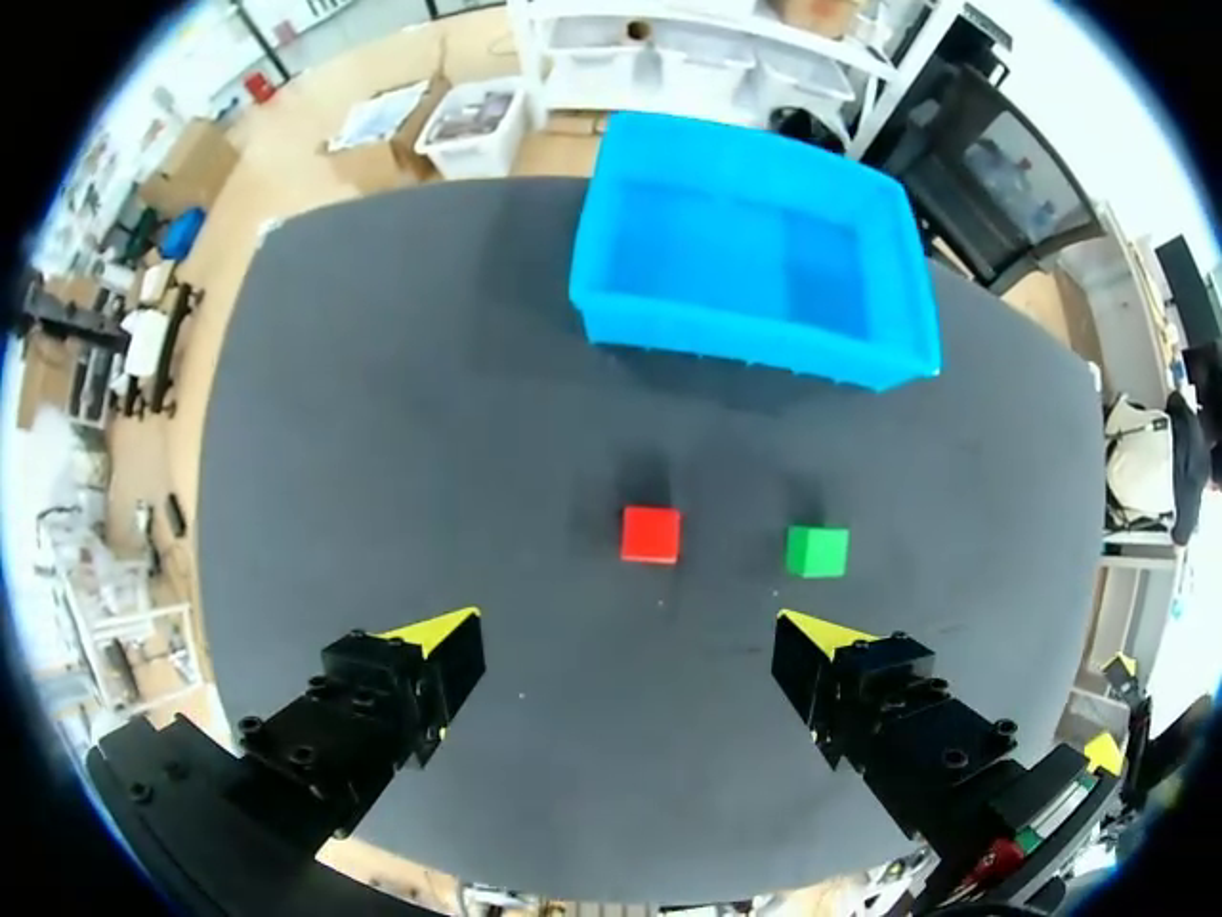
Can I get the width of the red cube at 652,526 (centimetres)? Roughly is fine. Write numbers in words.
three centimetres
Quick one: depth of the green cube at 816,553 (centimetres)? Roughly is fine. Write numbers in words.
twenty-two centimetres
Work out whether the blue plastic box at 736,243 or the red cube at 652,526 is the more distant one.
the blue plastic box
